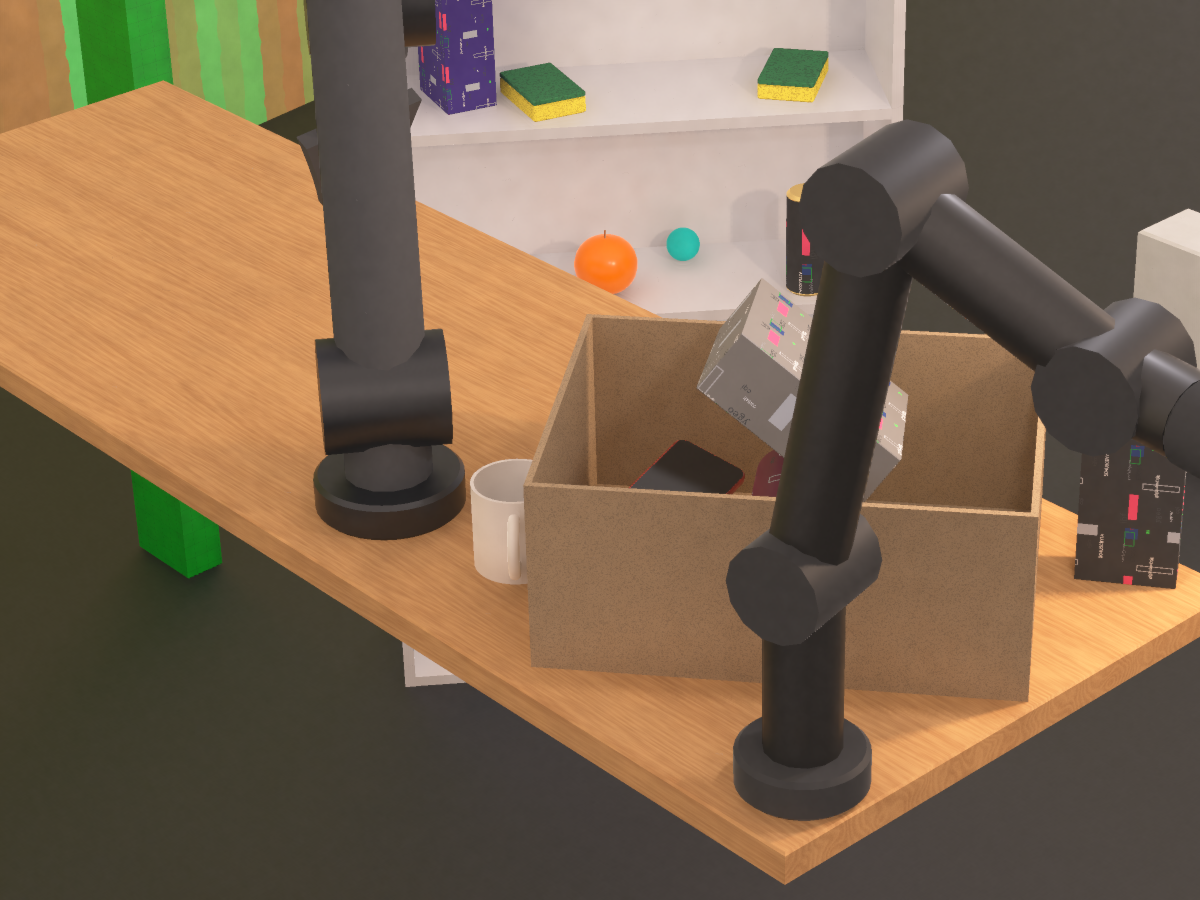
For this photo, is the spot at column 599, row 323 or the spot at column 642, row 276 closer to the camera? -> The spot at column 599, row 323
Please give distance of the spot at column 768, row 545 from the spot at column 873, row 171. Round it. Don't use digits. -> Thirty-two centimetres
Tell me the distance from the viewpoint to the spot at column 917, row 656. Round it. Don't use digits. -> Two hundred thirty-five centimetres
how far is the spot at column 642, row 276 from the spot at column 917, row 656 in real life
Round it. Don't use digits. -> One hundred forty-eight centimetres
Determine whether the spot at column 873, row 171 is positioned farther from the camera than the spot at column 693, row 635. -> No
I want to know how far the spot at column 732, row 333 is from the camera. Round it. Don't use digits. -> Two hundred thirty-seven centimetres
In three-dimensional space, how far apart are the spot at column 732, row 333 and the spot at column 693, row 635? Round it. Don't use digits. -> Twenty-four centimetres
Compute the depth of the spot at column 768, row 545 in camera coordinates. Round it. Don't use digits. -> Two hundred thirteen centimetres
